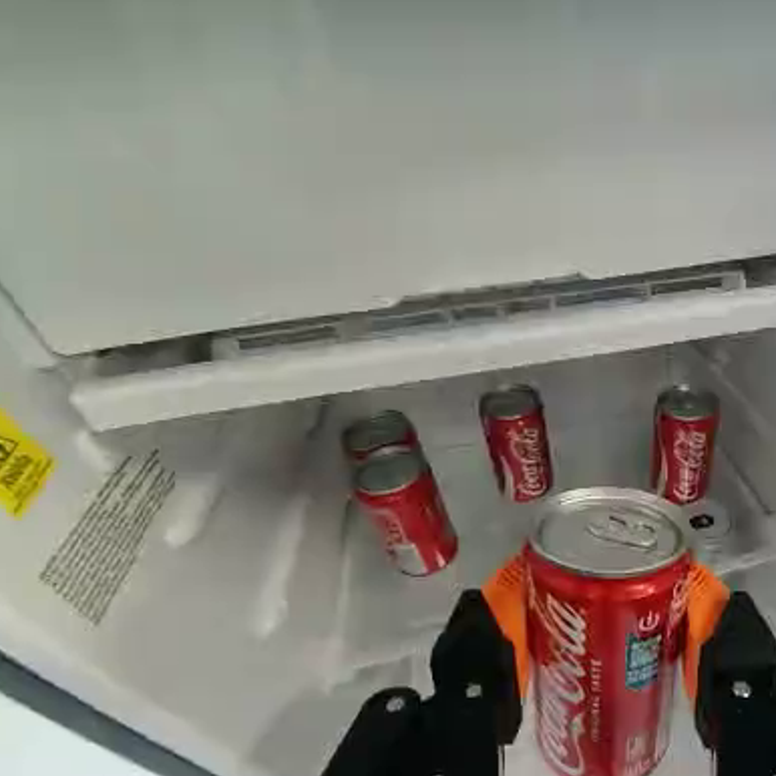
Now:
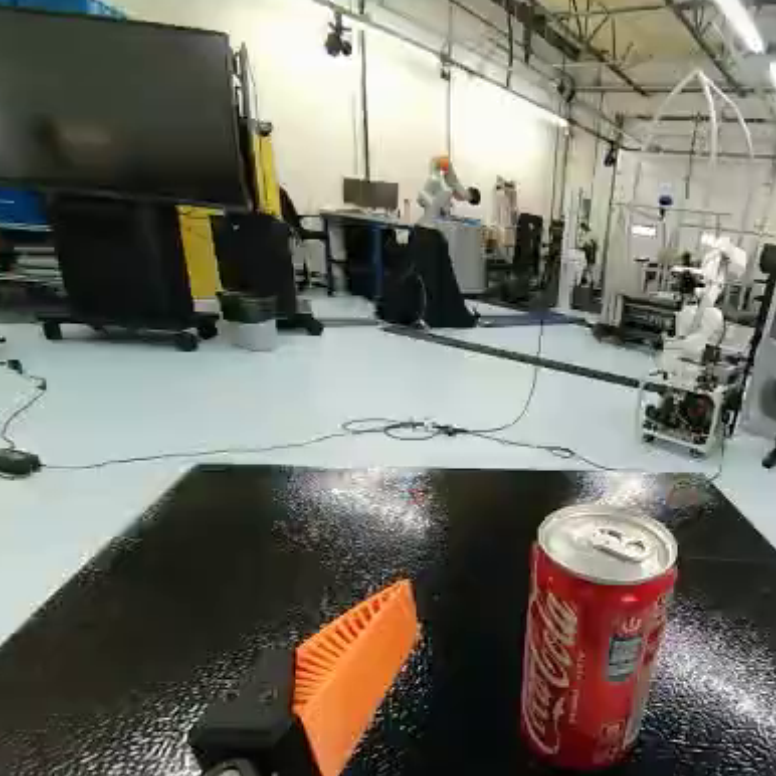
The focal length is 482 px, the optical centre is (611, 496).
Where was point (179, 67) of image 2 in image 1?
out of view
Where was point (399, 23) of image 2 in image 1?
out of view
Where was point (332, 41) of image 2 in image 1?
out of view
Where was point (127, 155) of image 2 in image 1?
out of view
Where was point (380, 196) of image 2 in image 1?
out of view
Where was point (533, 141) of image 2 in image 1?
out of view
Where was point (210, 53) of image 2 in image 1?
out of view
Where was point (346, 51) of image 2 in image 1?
out of view
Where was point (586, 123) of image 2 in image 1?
out of view
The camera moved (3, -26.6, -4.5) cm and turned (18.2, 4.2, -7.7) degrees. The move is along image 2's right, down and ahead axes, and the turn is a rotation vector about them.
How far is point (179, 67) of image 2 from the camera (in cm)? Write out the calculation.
In image 1: out of view, so can't triangulate
Estimated depth ≈ 249.5 cm
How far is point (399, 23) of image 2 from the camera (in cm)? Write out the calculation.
In image 1: out of view, so can't triangulate
Estimated depth ≈ 547.3 cm
